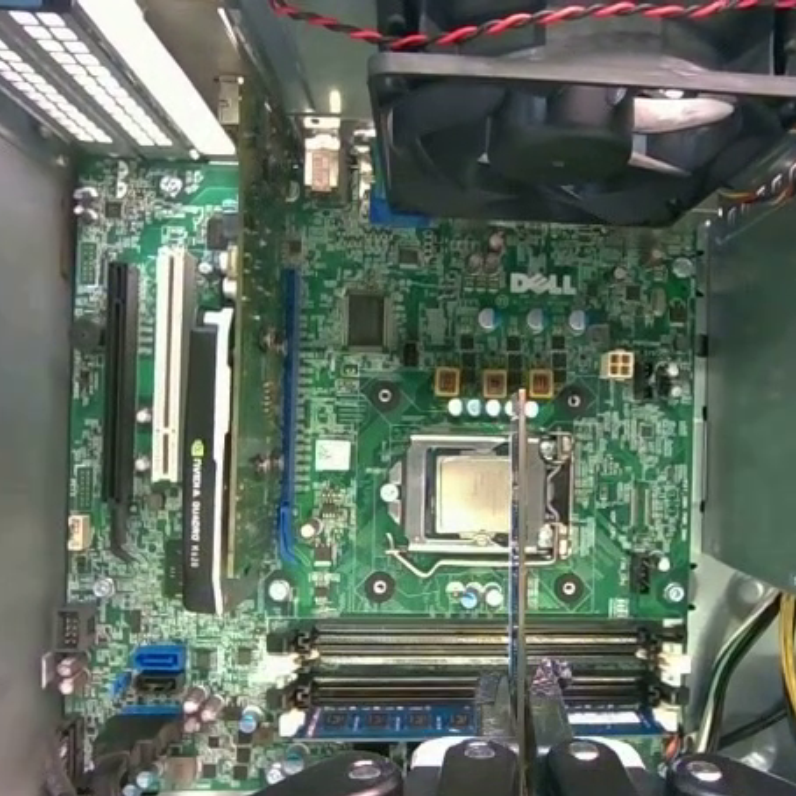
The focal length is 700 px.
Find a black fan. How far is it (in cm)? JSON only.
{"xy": [611, 139], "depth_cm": 16.9}
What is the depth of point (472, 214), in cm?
22.4
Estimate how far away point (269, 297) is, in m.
0.228
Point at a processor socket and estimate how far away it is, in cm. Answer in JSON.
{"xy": [451, 507], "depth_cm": 27.0}
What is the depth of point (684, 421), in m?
0.282
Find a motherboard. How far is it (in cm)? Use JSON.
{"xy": [311, 363], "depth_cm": 27.1}
